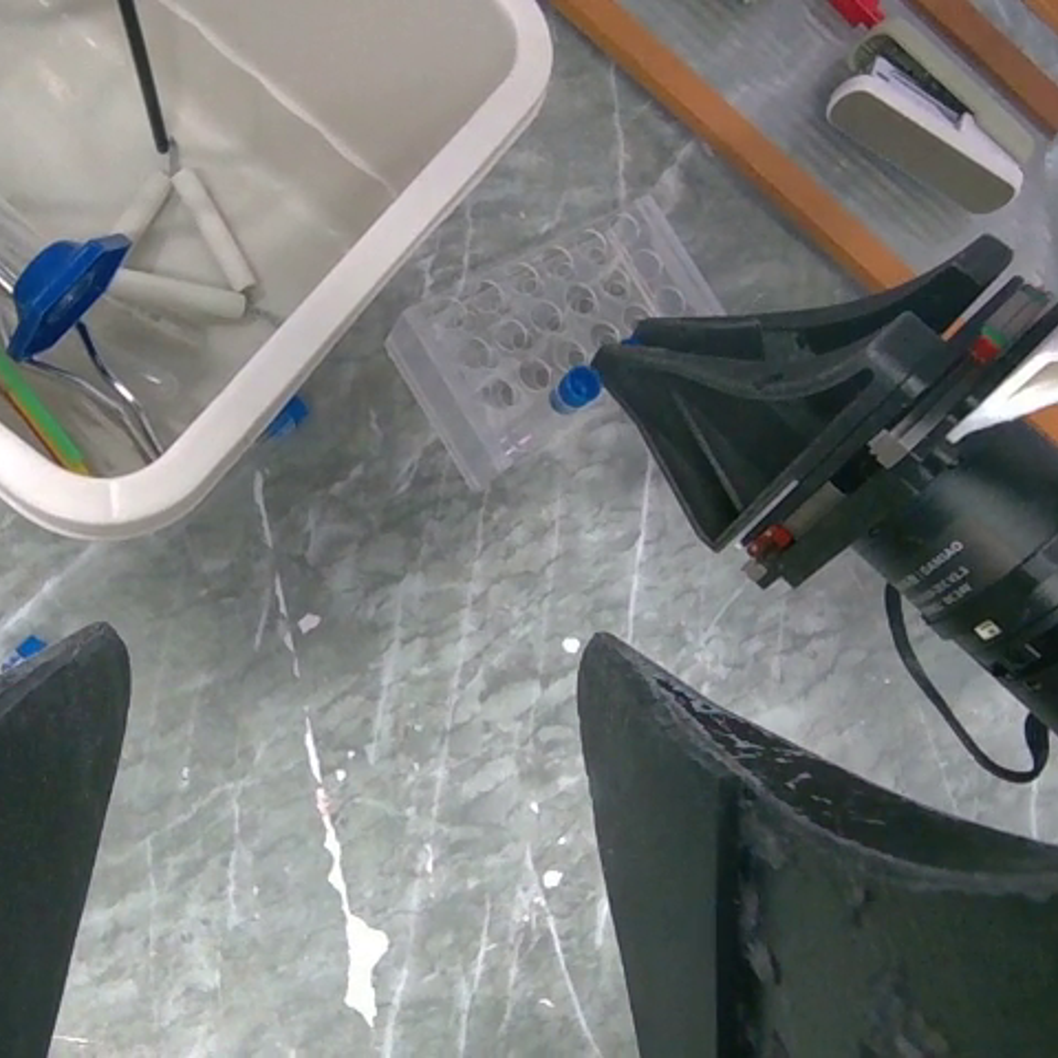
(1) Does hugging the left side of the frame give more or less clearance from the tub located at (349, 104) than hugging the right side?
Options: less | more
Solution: less
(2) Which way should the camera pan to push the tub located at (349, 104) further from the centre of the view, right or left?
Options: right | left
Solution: right
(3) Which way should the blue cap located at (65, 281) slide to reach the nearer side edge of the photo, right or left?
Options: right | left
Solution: left
